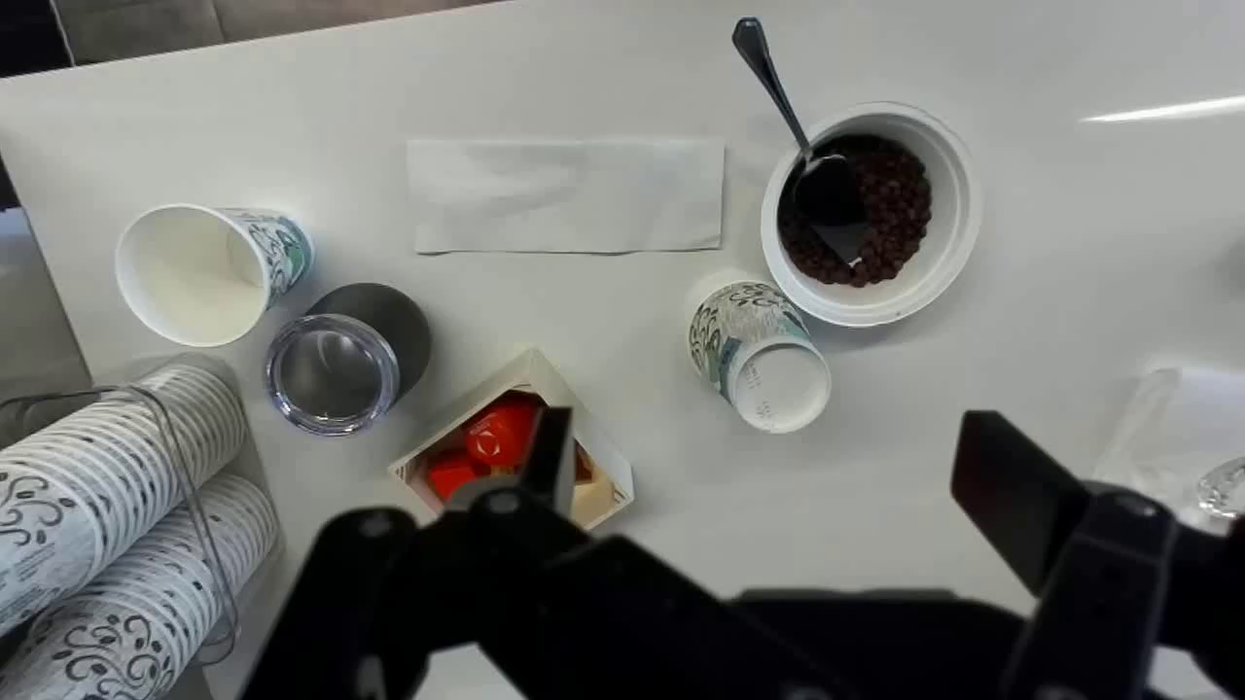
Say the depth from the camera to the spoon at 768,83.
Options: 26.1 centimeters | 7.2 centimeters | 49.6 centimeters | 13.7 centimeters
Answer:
49.6 centimeters
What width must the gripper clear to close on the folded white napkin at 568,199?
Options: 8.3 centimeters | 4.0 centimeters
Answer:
8.3 centimeters
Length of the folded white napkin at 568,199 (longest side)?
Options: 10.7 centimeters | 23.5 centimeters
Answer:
23.5 centimeters
